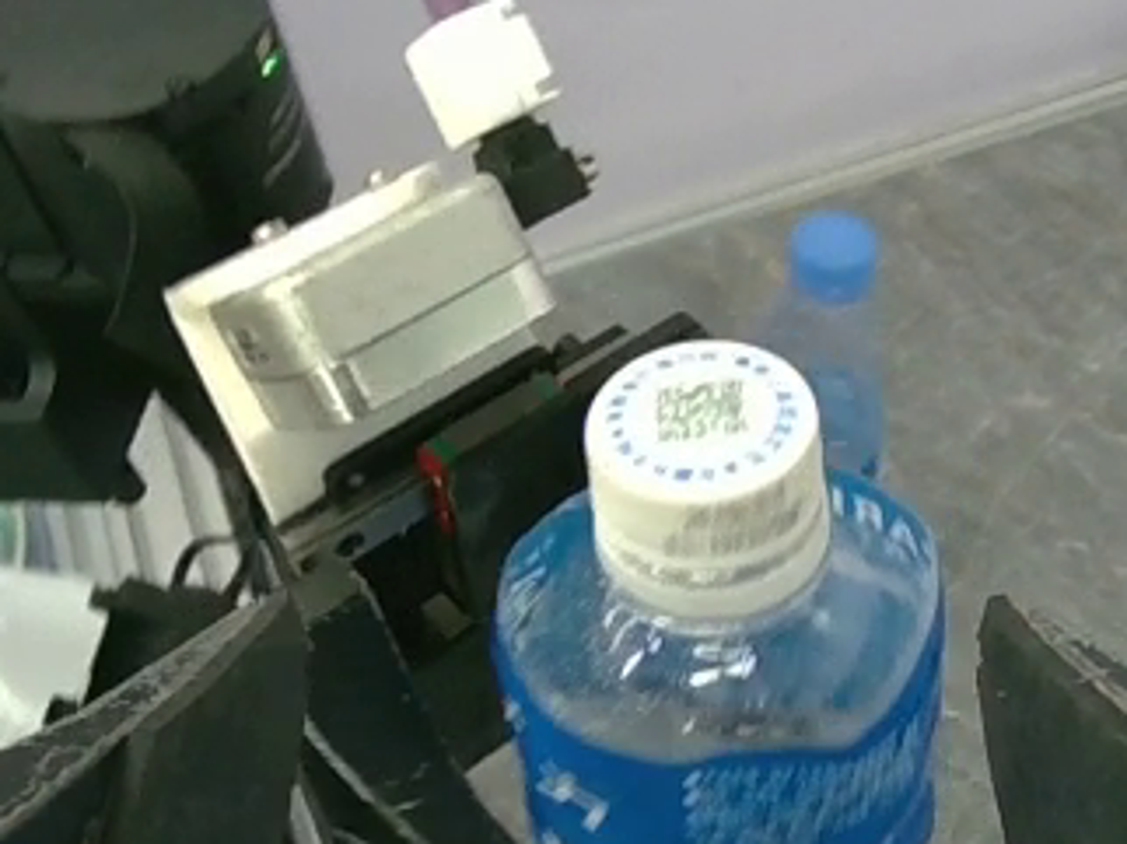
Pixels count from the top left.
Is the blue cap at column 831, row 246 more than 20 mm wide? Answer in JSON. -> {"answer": true}
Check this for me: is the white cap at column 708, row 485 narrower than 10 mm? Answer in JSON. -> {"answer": false}
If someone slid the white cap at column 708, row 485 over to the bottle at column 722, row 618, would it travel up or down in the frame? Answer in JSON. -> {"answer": "down"}
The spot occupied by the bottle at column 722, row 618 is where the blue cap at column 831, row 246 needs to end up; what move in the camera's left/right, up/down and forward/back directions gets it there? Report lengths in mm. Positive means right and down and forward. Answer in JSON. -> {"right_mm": -56, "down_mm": 96, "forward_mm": -331}
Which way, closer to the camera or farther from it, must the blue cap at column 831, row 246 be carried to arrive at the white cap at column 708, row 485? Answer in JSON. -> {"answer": "closer"}
